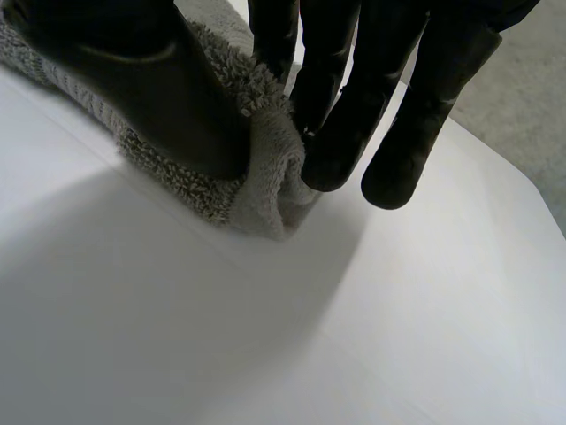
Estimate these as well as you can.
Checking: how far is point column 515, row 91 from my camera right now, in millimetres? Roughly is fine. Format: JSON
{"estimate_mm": 514}

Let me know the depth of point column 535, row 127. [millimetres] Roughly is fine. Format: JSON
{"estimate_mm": 523}

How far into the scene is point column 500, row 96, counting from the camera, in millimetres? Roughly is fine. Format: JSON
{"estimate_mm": 524}

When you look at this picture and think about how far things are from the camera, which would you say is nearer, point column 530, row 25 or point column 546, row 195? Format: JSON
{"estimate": "point column 530, row 25"}

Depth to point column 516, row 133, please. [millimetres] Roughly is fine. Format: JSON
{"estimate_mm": 536}

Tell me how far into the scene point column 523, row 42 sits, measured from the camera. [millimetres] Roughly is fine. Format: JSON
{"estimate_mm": 485}

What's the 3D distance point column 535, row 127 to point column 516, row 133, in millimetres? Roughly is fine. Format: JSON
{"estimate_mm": 25}

